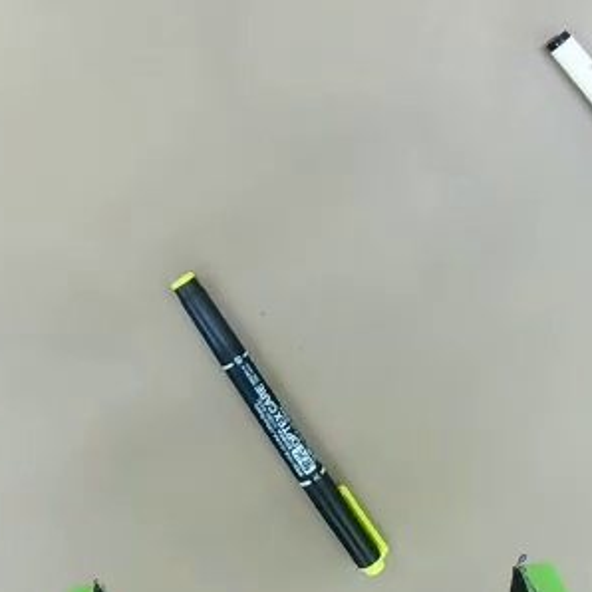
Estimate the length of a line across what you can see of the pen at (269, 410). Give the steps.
True size ~ 13.4 cm
Edge pixels: (176, 279), (382, 569)
Size in pixels = sqrt((382 - 176)**2 + (569 - 279)**2) = 356 px
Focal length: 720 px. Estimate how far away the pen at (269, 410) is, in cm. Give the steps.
Depth = focal length * true size / size in pixels = 720 * 13.4 / 356 = 27.1 cm
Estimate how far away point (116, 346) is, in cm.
25.7
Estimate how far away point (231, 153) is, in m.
0.234
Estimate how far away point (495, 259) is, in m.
0.242
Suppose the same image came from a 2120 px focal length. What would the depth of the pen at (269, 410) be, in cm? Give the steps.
Depth = focal length * true size / size in pixels = 2120 * 13.4 / 356 = 79.8 cm
